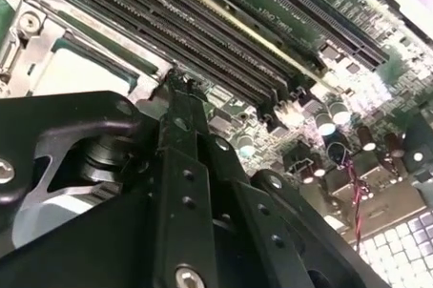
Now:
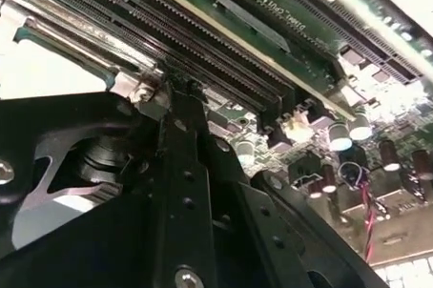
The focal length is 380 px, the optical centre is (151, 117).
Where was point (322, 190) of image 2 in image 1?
[314, 174]
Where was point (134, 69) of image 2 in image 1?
[153, 72]
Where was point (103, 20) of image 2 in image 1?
[130, 29]
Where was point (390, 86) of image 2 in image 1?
[361, 76]
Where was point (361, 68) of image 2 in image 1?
[337, 62]
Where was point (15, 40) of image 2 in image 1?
[53, 50]
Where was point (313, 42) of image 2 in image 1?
[299, 42]
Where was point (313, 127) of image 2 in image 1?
[304, 113]
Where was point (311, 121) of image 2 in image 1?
[303, 105]
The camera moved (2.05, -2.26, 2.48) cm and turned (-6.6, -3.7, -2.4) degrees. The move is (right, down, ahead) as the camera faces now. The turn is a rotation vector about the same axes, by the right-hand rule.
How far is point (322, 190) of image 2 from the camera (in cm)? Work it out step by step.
Same point in image 1: (314, 174)
Lens distortion: small
With the camera's turn undone = (314, 174) rotated by (6.6, 3.7, 2.4) degrees = (340, 138)
Shift in y = 138 − 190 = -52 px
Pixels from centre = 138 − 117 = 21 px
Depth = (focal length × move down − pixels from centre × move ahead) ÷ shift = (380 × (-2.26) − 21 × 2.48) ÷ (-52) = (-858.8 − 52.08) ÷ (-52) = -910.88 ÷ (-52) = 17.5 cm
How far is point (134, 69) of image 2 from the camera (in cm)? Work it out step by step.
Same point in image 1: (153, 72)
Lens distortion: small
With the camera's turn undone = (153, 72) rotated by (6.6, 3.7, 2.4) degrees = (181, 27)
Shift in x = 181 − 134 = 47 px
Pixels from centre = 181 − 151 = 30 px
Depth = (focal length × move right − pixels from centre × move ahead) ÷ shift = (380 × 2.05 − 30 × 2.48) ÷ 47 = (779 − 74.4) ÷ 47 = 704.6 ÷ 47 = 15.0 cm
